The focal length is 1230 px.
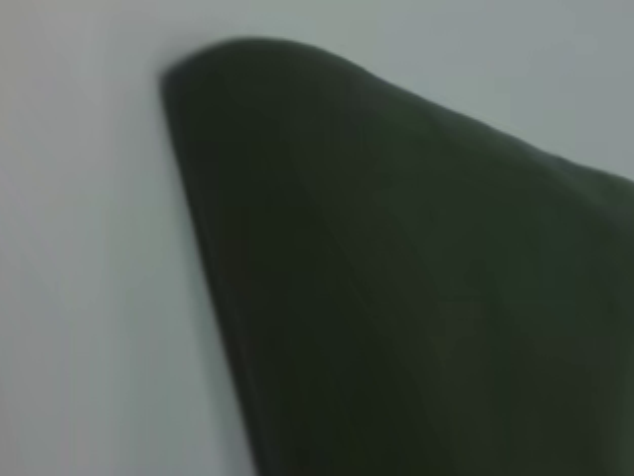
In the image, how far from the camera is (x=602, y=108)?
1.555 feet

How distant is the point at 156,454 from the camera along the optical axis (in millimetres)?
208

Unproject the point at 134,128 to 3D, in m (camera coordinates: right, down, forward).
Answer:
(-0.036, -0.021, 0.242)

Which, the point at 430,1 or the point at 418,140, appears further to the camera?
the point at 430,1

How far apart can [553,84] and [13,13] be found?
0.840ft

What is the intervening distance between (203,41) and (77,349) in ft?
0.30

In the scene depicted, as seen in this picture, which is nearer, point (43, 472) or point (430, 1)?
point (43, 472)

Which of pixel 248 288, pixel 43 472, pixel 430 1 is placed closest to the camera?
pixel 43 472

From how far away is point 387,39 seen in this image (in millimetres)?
346

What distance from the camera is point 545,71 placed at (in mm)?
444

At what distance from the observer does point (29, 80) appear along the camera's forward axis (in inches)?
8.87

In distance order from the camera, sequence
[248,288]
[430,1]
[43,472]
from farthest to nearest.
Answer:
[430,1] → [248,288] → [43,472]

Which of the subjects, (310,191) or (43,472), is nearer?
(43,472)

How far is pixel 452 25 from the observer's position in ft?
1.29

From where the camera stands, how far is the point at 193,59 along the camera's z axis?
0.875 feet

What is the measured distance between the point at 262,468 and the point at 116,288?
4.5cm

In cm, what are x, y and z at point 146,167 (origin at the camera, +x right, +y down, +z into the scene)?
(-3.3, -1.4, 24.0)

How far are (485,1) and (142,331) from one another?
244 mm

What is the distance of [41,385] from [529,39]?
292 millimetres

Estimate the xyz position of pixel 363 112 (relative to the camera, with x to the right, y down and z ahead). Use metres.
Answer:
(0.011, -0.029, 0.290)

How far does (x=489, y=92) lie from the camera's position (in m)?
0.39

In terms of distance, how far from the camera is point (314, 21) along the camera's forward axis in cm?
31.6

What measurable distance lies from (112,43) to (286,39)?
5.8cm
